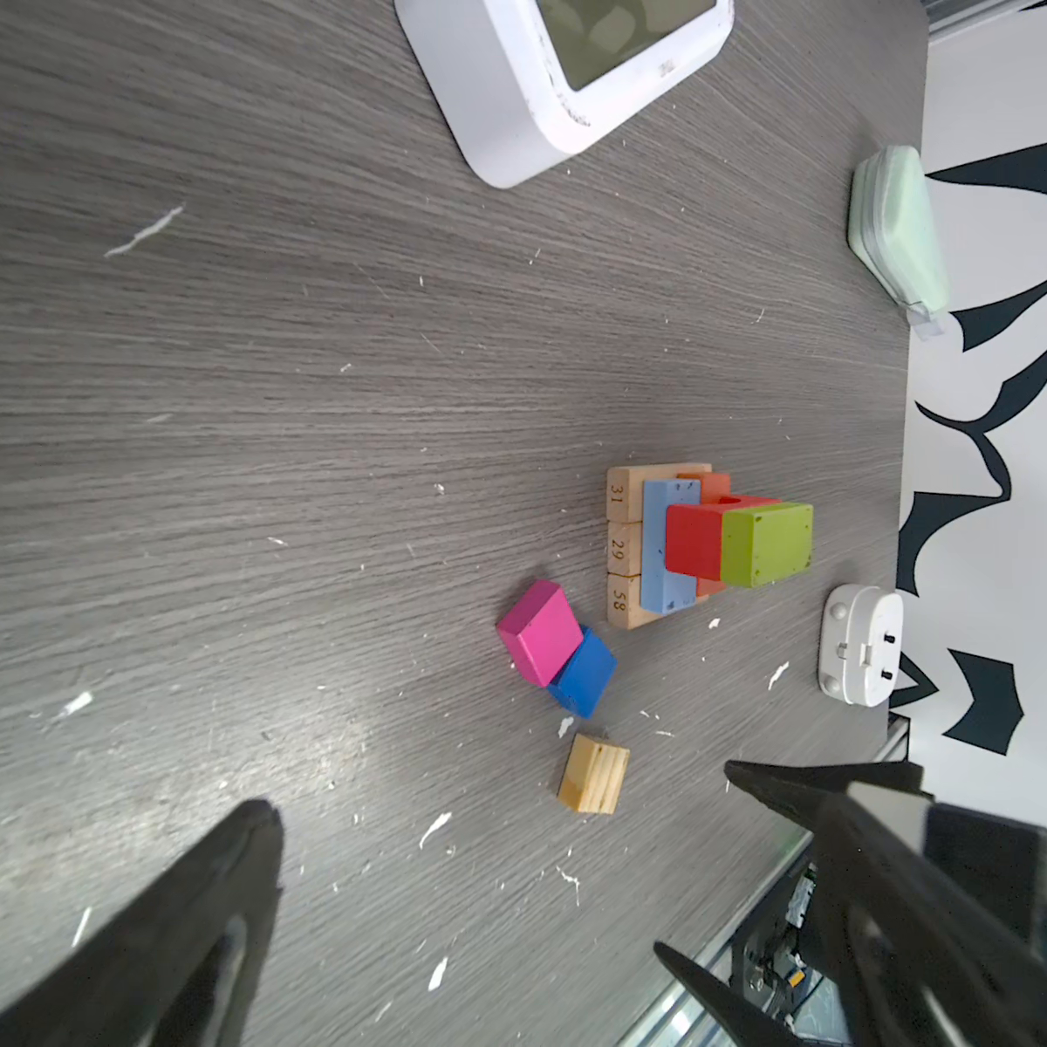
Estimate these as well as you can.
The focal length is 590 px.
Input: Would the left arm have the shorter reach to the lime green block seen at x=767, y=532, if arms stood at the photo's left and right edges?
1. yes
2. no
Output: 2.
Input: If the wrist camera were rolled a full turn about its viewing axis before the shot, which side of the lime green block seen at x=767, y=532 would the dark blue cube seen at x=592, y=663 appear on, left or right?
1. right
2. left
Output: 2.
